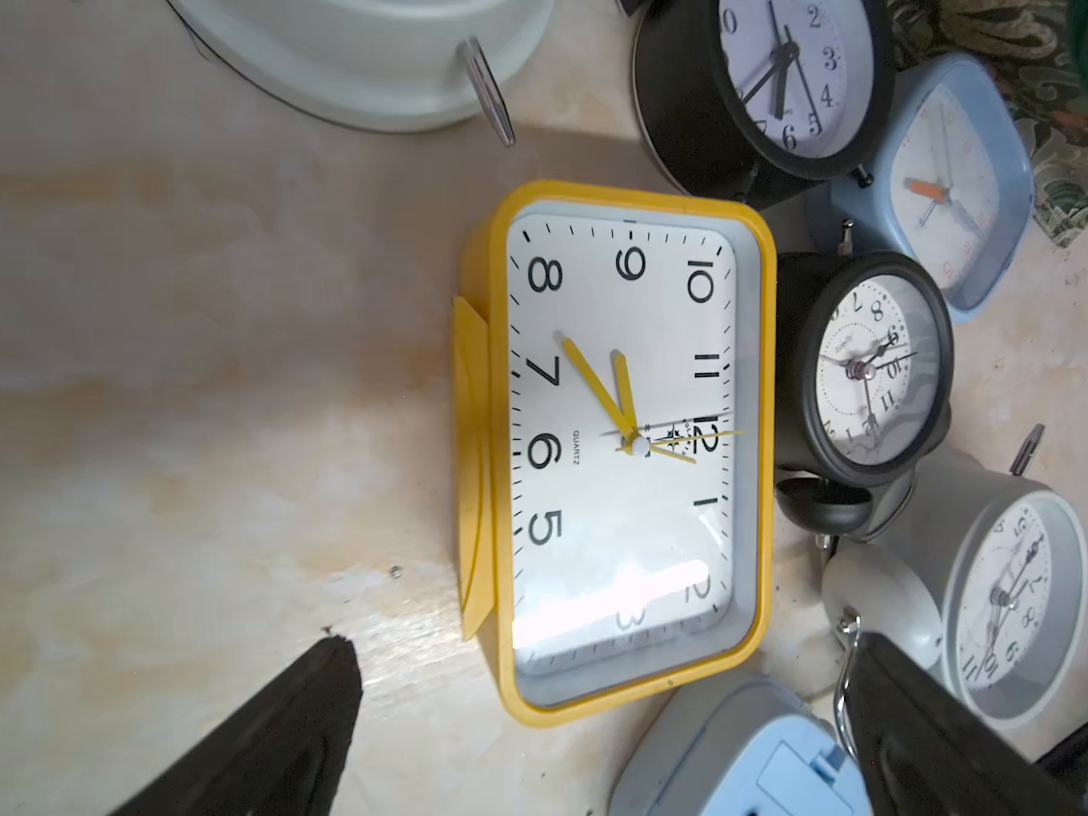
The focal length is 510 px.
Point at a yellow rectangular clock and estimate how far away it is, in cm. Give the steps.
Location: (612, 337)
Edges: (608, 707), (616, 190)
Size in the image = sqrt((616 - 608)^2 + (707 - 190)^2) = 517 px
Actual size: about 14.3 cm
Distance = focal length * actual size / size in the image = 510 * 14.3 / 517 = 14.1 cm
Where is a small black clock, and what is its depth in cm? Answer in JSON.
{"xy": [764, 73], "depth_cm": 16.7}
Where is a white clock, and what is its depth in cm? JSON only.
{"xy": [963, 577], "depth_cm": 20.1}
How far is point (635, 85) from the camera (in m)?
0.18
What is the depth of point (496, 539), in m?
0.13
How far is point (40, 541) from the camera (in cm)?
12.6
